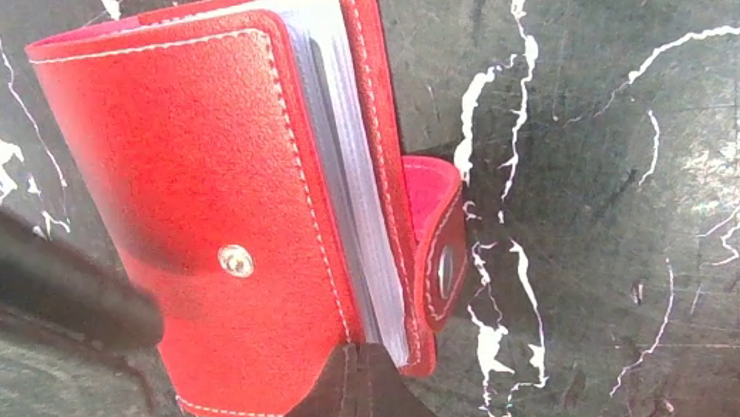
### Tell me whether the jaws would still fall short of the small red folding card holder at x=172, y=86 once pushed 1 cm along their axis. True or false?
true

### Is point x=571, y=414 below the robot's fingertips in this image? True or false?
true

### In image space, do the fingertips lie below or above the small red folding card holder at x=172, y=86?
below

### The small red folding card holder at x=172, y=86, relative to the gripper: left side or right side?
left

